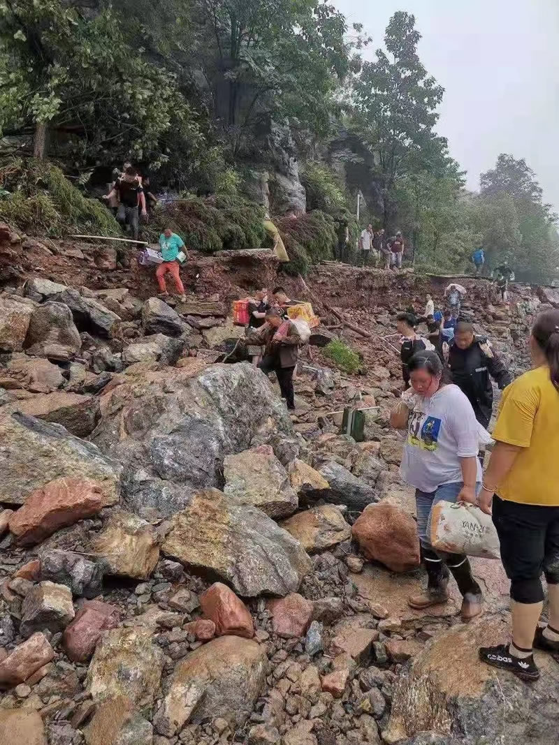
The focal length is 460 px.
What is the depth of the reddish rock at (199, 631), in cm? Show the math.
Opposite edges: (183, 627), (215, 627)
Actual size ≈ 18.8 cm
Size in pixels = 215 - 183 = 32 px
Depth = focal length * actual size / size in pixels = 460 * 18.8 / 32 = 270.2 cm
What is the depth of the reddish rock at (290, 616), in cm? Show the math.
Opposite edges: (291, 593), (291, 638)
Actual size ≈ 28.7 cm
Size in pixels = 638 - 593 = 45 px
Depth = focal length * actual size / size in pixels = 460 * 28.7 / 45 = 293.4 cm
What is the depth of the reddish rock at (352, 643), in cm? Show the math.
Opposite edges: (334, 629), (373, 643)
Actual size ≈ 25.1 cm
Size in pixels = sqrt((373 - 334)^2 + (643 - 629)^2) = 41 px
Depth = focal length * actual size / size in pixels = 460 * 25.1 / 41 = 281.6 cm
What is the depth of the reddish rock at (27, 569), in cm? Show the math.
Opposite edges: (13, 573), (39, 573)
Actual size ≈ 15.8 cm
Size in pixels = 39 - 13 = 26 px
Depth = focal length * actual size / size in pixels = 460 * 15.8 / 26 = 279.5 cm
